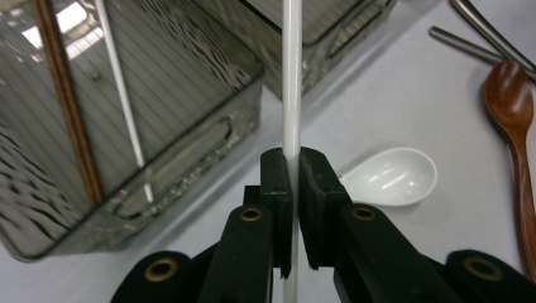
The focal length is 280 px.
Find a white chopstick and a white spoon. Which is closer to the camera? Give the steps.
White chopstick: pixel (291, 120), depth ≈ 8.4 cm
White spoon: pixel (393, 179), depth ≈ 20.5 cm
Comparison: 8.4 < 20.5
Closer to the camera: white chopstick
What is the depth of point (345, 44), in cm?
22.0
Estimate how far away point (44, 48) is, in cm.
24.1
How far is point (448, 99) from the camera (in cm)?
24.5
